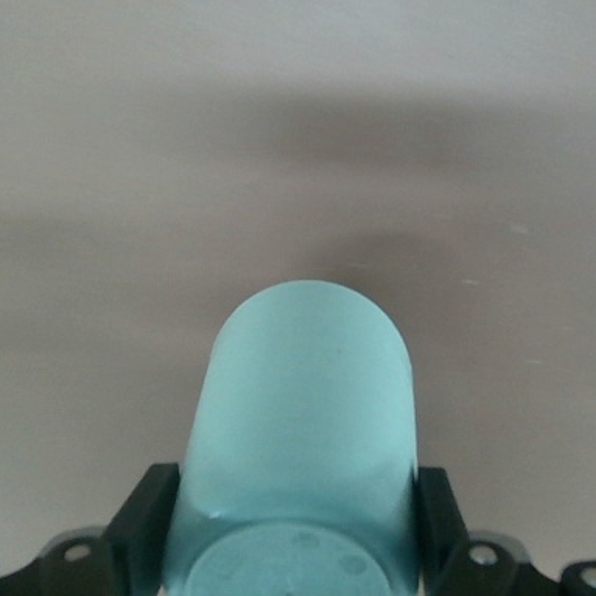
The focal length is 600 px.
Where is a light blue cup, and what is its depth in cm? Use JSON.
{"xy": [291, 553], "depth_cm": 12.1}
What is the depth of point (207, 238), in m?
0.325
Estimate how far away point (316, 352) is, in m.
0.163
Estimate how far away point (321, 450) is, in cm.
13.1
